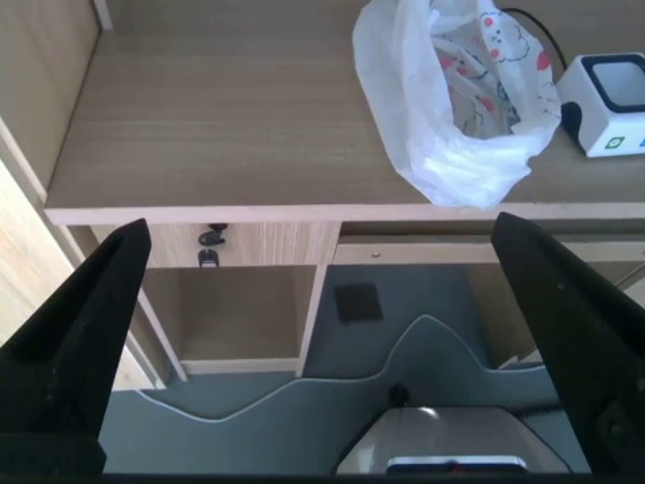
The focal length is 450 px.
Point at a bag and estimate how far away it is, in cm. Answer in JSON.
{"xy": [461, 65], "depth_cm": 61.9}
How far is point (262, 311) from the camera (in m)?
1.07
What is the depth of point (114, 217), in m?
0.48
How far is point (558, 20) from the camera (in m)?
0.72
